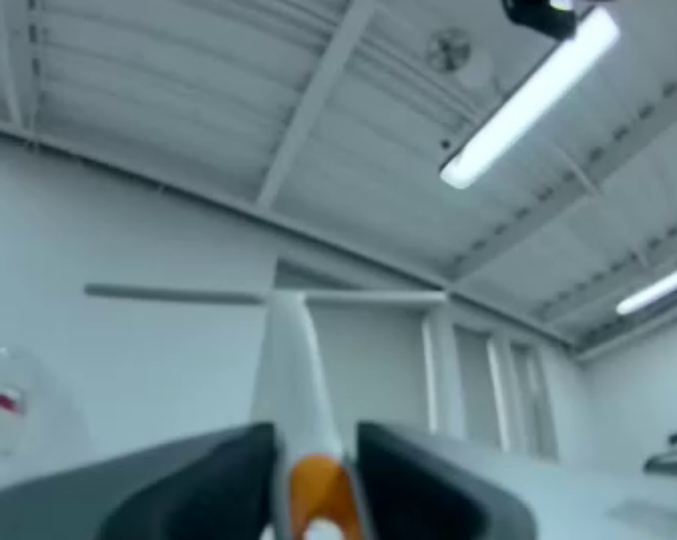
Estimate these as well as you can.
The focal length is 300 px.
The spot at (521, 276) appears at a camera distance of 2.84 m.
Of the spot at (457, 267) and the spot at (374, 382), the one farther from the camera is the spot at (457, 267).
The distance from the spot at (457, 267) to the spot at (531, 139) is 1.31 m.
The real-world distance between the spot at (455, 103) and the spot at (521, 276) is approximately 2.01 m.
